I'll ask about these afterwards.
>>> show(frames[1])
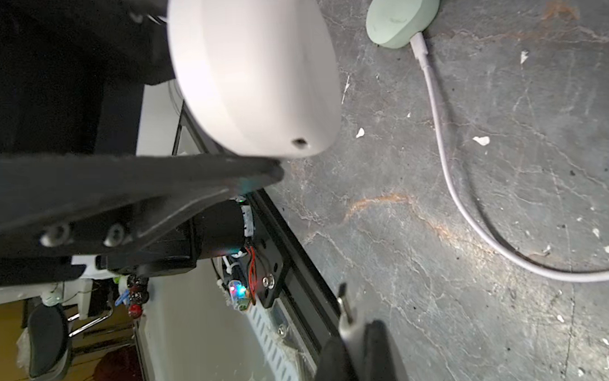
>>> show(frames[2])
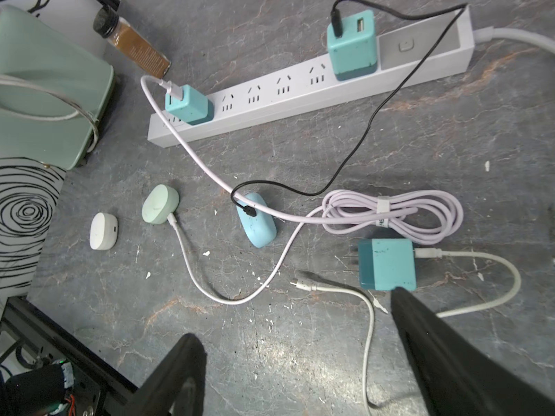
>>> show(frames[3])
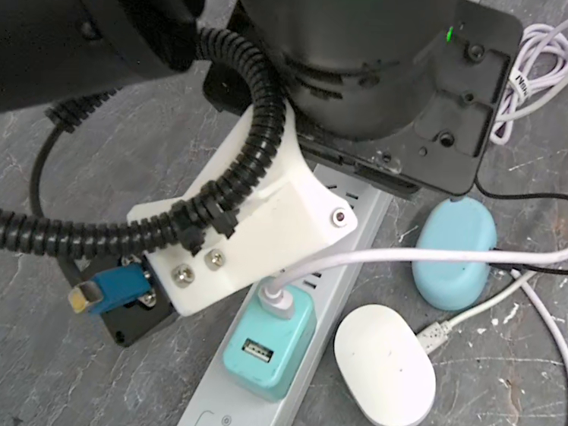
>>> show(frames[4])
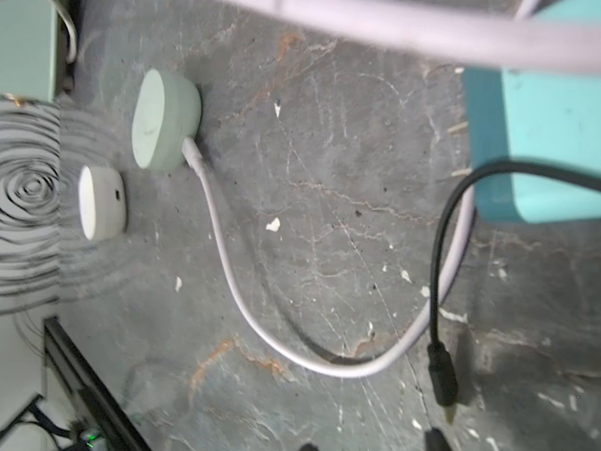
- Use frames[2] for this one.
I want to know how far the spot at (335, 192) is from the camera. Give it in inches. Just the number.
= 9.9
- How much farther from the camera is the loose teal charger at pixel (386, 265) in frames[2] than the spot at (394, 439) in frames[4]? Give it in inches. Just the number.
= 2.3
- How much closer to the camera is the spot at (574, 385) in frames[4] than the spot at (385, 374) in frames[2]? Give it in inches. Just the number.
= 4.5
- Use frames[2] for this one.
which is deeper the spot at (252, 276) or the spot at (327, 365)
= spot at (252, 276)
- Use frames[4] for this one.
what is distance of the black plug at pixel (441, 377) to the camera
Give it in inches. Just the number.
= 4.4
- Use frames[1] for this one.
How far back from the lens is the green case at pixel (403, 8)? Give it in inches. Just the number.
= 10.4
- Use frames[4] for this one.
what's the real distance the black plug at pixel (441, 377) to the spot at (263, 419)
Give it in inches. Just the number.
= 5.2
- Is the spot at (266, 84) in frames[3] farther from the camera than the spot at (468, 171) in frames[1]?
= no
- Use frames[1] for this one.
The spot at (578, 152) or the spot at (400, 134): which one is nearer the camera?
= spot at (578, 152)
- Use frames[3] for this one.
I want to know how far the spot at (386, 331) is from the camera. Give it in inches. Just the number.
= 9.9
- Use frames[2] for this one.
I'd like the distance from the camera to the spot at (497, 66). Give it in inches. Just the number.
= 9.4
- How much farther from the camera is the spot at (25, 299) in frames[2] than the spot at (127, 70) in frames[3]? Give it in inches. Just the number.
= 17.3
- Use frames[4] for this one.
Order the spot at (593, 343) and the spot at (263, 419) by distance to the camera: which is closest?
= spot at (593, 343)
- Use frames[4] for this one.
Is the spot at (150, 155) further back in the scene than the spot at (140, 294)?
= no
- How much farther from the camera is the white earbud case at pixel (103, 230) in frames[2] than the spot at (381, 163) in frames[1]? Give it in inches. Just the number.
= 4.0
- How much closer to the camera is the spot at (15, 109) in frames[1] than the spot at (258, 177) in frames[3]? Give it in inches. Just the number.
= 1.6
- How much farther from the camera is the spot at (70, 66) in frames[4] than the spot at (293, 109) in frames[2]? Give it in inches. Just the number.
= 4.6
